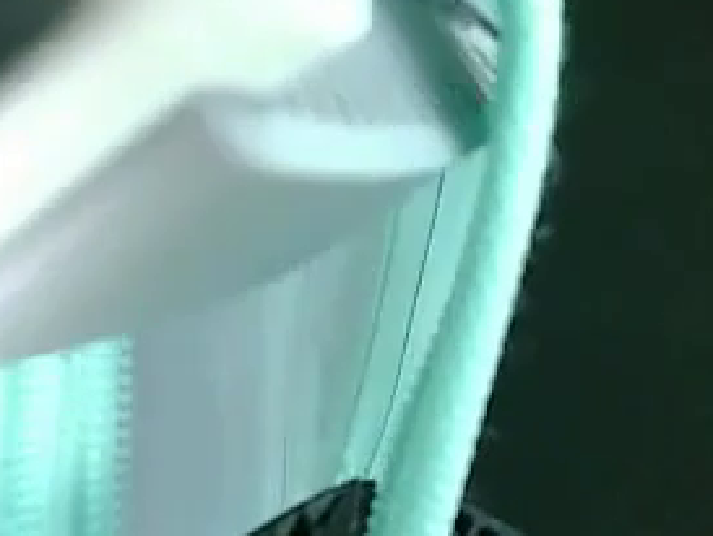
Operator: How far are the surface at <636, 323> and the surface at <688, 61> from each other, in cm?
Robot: 8.7 cm.
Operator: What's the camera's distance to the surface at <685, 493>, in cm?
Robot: 33.3 cm.
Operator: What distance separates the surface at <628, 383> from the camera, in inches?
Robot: 13.6 in.
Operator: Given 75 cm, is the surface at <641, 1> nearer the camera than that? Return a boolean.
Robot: True
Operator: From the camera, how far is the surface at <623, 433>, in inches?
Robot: 13.4 in.
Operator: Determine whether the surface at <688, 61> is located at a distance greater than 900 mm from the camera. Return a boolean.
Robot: False
